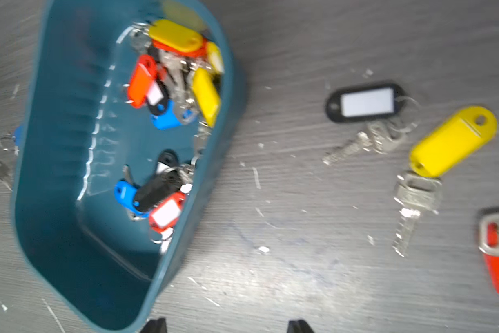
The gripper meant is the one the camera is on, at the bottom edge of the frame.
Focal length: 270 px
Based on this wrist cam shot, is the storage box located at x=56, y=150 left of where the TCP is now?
yes
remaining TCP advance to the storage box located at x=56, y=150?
approximately 17.4 cm
